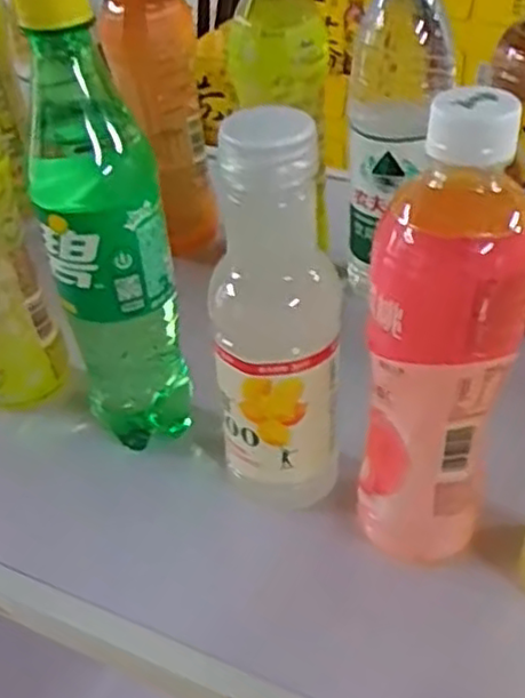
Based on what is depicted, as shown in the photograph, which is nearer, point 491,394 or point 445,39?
point 491,394

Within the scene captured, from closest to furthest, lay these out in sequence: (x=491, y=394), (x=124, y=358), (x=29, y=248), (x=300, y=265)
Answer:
(x=491, y=394)
(x=300, y=265)
(x=124, y=358)
(x=29, y=248)

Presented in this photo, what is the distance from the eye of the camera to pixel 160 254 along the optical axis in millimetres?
398

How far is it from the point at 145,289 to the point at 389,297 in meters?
0.147

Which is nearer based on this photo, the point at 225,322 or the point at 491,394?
the point at 491,394

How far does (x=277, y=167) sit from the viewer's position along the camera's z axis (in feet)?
1.061

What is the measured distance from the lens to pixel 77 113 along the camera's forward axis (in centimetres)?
37.5

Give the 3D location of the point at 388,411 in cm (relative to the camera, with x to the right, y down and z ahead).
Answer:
(5.7, 2.9, 33.6)

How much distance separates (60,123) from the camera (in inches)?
14.48

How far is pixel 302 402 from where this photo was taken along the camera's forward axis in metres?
0.370

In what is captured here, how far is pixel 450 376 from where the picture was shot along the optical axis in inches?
11.91

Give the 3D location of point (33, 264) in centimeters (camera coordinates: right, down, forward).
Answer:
(-13.8, -4.9, 46.8)

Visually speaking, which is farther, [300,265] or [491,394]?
[300,265]

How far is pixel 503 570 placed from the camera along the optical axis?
377 mm

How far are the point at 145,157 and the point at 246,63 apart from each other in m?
0.156

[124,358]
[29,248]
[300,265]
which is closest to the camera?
[300,265]

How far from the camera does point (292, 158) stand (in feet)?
1.061

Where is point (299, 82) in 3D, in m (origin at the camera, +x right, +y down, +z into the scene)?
(0.023, -0.165, 0.508)

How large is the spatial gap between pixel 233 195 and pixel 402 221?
0.077 metres

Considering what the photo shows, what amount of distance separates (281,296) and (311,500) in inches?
5.04

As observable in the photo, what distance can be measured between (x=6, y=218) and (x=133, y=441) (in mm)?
146

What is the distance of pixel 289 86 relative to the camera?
50.9cm

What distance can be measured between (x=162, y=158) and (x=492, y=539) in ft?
1.241
